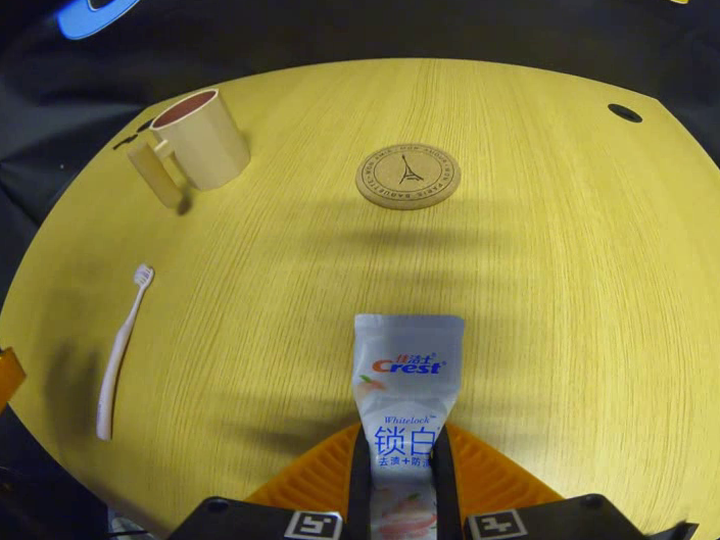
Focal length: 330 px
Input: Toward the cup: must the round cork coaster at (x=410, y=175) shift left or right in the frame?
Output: left
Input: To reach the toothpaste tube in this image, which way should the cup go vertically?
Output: down
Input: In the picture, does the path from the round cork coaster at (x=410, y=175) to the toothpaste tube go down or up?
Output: down
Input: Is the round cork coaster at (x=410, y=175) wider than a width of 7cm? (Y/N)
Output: Y
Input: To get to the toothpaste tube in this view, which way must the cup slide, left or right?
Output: right
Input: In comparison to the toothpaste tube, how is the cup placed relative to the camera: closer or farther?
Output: farther
